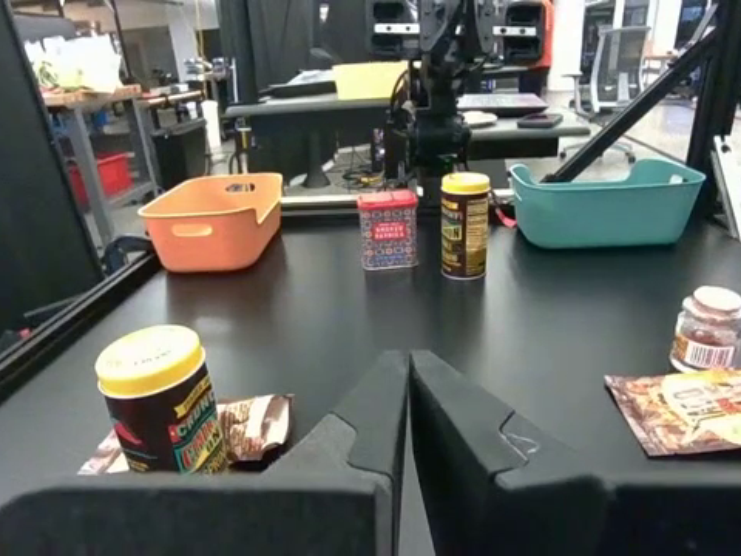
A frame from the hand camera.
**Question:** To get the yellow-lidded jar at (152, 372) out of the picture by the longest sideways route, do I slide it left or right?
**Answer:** right

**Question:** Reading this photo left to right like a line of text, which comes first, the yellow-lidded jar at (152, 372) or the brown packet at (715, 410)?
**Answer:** the yellow-lidded jar

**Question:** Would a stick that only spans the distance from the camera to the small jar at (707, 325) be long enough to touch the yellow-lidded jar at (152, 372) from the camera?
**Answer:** yes

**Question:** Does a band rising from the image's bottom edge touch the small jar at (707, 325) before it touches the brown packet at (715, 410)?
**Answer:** no

